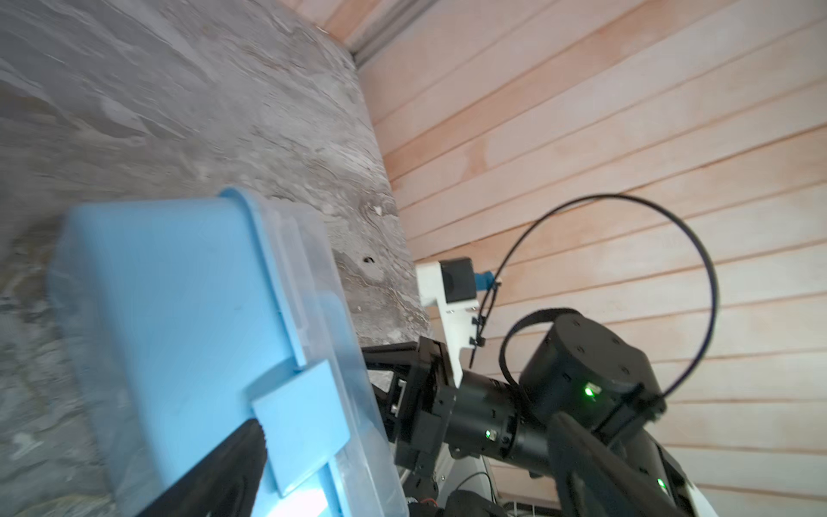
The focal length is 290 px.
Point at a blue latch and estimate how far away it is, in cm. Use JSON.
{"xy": [300, 416], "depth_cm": 16.0}
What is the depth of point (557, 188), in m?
0.529
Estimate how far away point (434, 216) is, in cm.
65.6
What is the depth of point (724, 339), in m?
0.457
